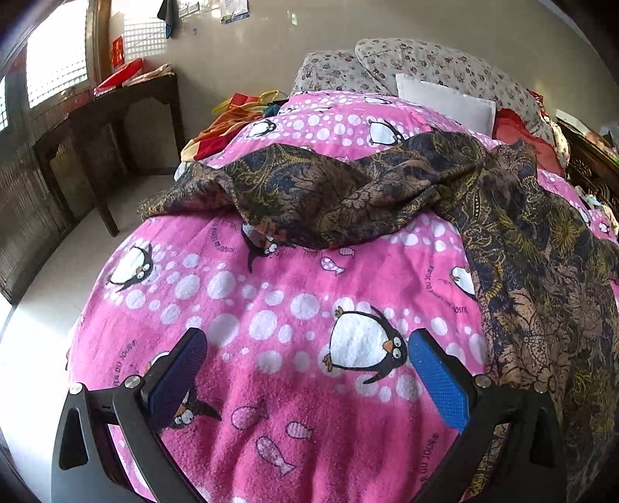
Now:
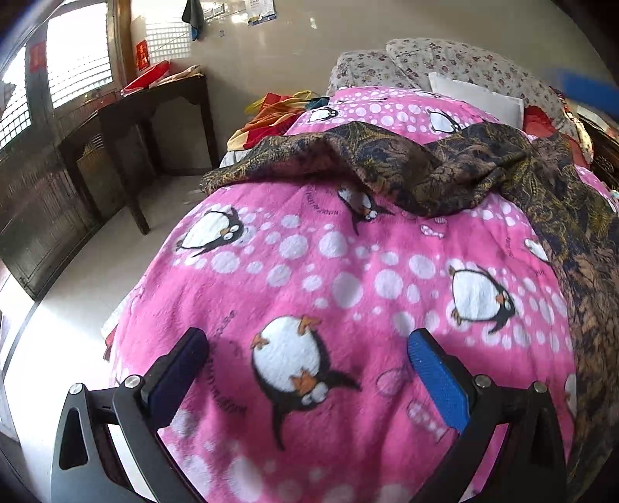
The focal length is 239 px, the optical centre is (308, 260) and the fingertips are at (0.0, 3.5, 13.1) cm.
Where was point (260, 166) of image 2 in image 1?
[173, 203]
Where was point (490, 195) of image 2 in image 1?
[421, 216]
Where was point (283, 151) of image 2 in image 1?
[187, 191]
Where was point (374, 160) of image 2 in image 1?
[279, 191]
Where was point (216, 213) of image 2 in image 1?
[137, 249]
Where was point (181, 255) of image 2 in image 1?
[109, 290]
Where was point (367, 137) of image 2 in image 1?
[282, 162]
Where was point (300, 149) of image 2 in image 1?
[199, 190]
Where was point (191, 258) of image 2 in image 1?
[114, 294]
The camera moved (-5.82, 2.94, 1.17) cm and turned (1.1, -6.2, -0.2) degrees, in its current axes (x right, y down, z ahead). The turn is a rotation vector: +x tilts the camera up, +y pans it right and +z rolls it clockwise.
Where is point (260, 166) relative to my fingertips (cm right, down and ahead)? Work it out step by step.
Same point in image 1: (173, 203)
Lens distortion: too large to triangulate
Estimated depth ≈ 18.2 cm
Right of the camera ≈ -3.9 cm
Down from the camera ≈ -7.7 cm
Offset = (right, down, depth) - fingertips = (-3.9, -7.7, 18.2) - (0.0, 3.5, 13.1) = (-3.9, -11.2, 5.1) cm
Between the fingers? no
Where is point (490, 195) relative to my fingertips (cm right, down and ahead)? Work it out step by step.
Same point in image 1: (421, 216)
Lens distortion: too large to triangulate
Estimated depth ≈ 19.2 cm
Right of the camera ≈ 19.4 cm
Down from the camera ≈ -6.9 cm
Offset = (right, down, depth) - fingertips = (19.4, -6.9, 19.2) - (0.0, 3.5, 13.1) = (19.4, -10.4, 6.1) cm
Between the fingers? no
